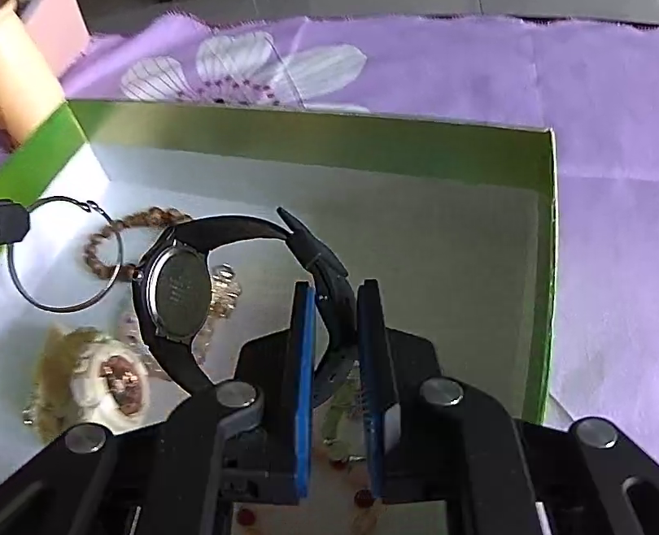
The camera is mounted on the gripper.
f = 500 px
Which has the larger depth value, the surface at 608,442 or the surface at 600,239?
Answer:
The surface at 600,239
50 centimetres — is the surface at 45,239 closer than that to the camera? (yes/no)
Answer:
Yes
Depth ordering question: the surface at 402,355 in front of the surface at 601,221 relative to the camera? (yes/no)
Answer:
Yes
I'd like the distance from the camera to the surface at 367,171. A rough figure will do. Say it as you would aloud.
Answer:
Twenty-four centimetres
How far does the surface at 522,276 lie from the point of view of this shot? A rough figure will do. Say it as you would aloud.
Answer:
Twenty-three centimetres
